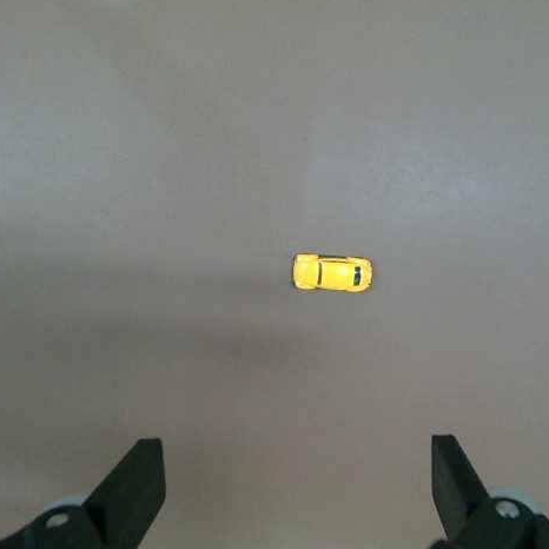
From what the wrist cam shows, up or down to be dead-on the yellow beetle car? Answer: up
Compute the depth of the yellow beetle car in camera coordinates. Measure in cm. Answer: roughly 59.5 cm
